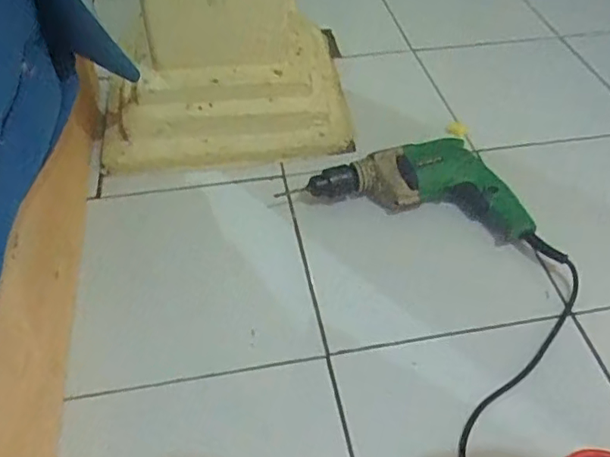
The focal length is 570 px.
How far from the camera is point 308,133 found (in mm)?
843

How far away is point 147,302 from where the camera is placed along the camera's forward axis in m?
0.670

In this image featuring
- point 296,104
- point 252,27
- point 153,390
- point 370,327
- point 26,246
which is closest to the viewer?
point 26,246

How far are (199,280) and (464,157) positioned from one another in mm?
379

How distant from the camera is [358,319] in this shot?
0.676m

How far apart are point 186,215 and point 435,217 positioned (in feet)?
1.088

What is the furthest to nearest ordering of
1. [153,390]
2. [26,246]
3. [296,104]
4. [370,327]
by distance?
[296,104] > [370,327] > [153,390] > [26,246]

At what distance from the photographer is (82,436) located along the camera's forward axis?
56.8 cm

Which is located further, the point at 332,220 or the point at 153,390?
the point at 332,220

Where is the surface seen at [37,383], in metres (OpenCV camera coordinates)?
(-0.249, 0.145, 0.535)

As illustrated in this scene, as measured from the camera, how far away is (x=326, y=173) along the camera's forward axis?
765mm

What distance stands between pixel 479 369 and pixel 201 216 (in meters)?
0.395

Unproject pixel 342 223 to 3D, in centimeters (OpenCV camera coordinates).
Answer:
(5.2, -0.7, 78.7)

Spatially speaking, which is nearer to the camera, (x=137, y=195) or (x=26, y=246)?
(x=26, y=246)

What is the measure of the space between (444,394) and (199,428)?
10.32 inches

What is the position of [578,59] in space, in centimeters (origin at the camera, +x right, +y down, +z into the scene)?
(55.5, -34.3, 116.4)

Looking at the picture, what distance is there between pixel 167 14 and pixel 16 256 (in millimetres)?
404

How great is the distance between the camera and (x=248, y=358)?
645 millimetres

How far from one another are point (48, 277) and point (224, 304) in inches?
7.65

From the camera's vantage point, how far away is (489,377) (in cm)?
63.5

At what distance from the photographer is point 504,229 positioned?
0.746 metres

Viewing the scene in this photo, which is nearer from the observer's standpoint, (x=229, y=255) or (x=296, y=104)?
(x=229, y=255)

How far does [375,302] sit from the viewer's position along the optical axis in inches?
27.40
